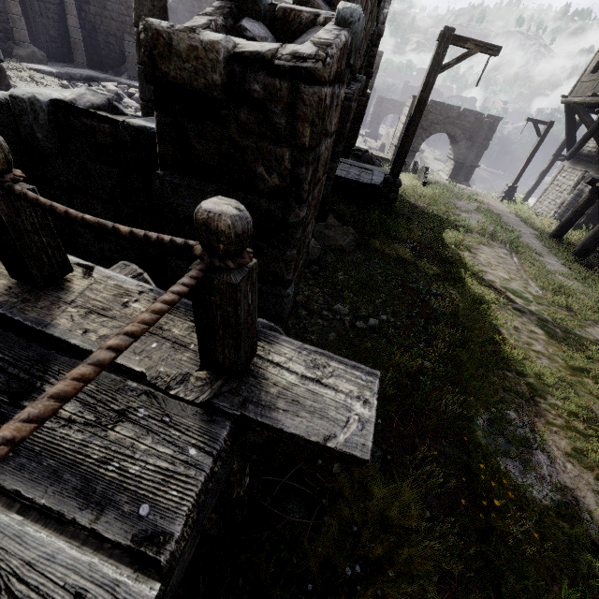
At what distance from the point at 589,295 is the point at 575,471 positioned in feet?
19.0

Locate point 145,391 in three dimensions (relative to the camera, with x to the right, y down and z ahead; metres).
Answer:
(-0.67, 0.40, 1.30)

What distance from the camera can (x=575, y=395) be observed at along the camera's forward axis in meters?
4.35

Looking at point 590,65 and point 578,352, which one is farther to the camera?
point 590,65

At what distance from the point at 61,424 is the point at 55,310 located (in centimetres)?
59

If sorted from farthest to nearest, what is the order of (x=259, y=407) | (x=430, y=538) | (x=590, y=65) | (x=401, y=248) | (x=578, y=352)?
(x=590, y=65) > (x=401, y=248) > (x=578, y=352) > (x=430, y=538) > (x=259, y=407)

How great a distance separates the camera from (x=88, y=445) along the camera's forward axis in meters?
1.11

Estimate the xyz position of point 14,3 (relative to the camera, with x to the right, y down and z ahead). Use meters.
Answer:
(-13.37, -13.89, 14.05)

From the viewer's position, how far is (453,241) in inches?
344

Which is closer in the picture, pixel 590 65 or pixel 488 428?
pixel 488 428

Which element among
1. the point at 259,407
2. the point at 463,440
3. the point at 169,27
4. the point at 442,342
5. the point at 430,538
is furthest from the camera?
the point at 442,342

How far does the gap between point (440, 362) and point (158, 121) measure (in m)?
4.63

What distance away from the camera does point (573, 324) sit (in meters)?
6.14

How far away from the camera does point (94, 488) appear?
1013 mm

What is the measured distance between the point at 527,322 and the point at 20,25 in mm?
24188

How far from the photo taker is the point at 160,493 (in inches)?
40.6

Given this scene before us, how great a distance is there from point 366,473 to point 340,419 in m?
2.16

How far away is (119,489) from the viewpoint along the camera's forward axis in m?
1.02

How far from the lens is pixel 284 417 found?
1323 millimetres

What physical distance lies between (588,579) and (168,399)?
382 cm

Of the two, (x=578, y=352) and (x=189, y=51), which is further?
(x=578, y=352)

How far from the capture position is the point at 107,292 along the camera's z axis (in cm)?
160

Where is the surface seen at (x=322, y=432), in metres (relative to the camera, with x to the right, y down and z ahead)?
(0.10, 0.58, 1.30)
